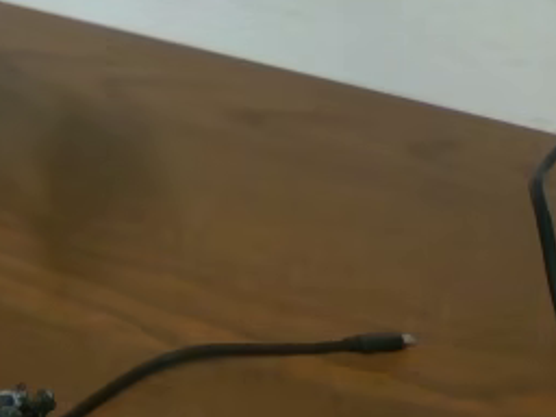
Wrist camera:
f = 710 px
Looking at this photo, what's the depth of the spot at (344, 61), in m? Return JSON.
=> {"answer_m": 0.613}
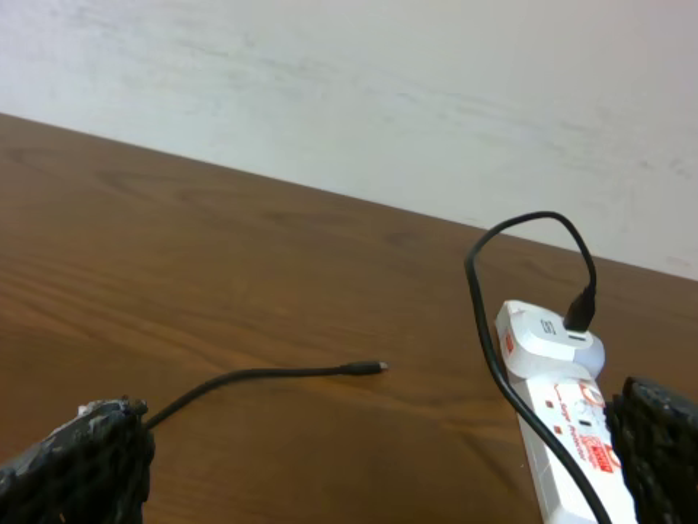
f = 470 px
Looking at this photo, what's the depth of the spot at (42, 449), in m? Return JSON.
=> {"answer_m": 0.075}
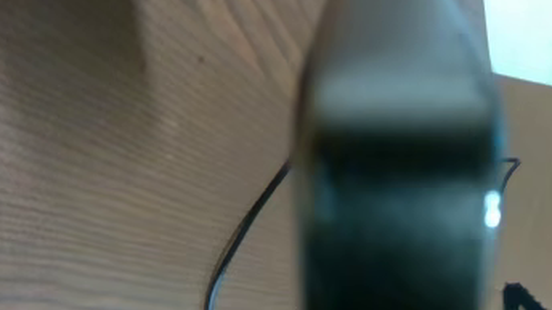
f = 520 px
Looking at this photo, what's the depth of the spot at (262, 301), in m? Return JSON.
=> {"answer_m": 0.424}
